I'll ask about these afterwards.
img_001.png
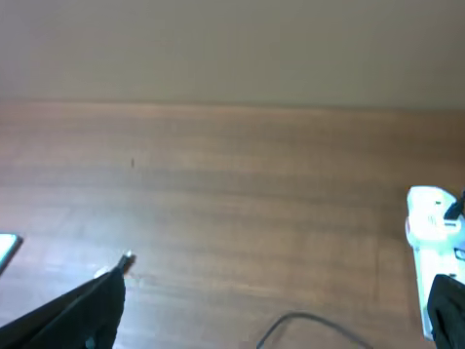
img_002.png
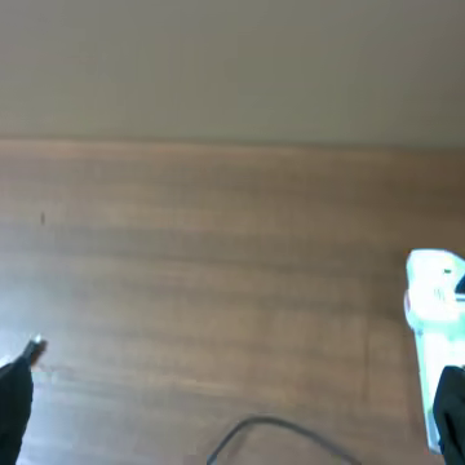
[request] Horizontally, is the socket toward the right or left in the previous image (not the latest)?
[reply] right
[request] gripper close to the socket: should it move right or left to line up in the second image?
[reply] right
